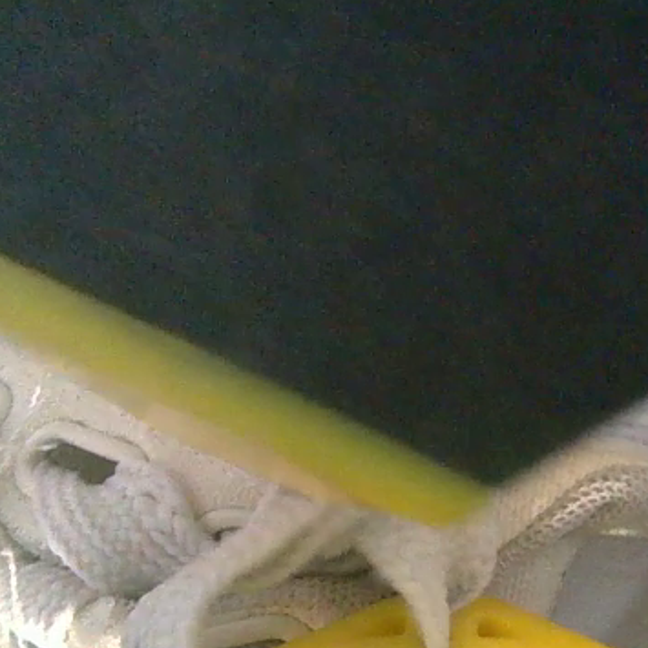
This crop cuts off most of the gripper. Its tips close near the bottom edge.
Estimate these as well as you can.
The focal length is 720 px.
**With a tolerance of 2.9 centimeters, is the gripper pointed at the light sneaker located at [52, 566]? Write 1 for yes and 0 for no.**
0

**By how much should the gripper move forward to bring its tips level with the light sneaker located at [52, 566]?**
That'd be 0.3 inches.

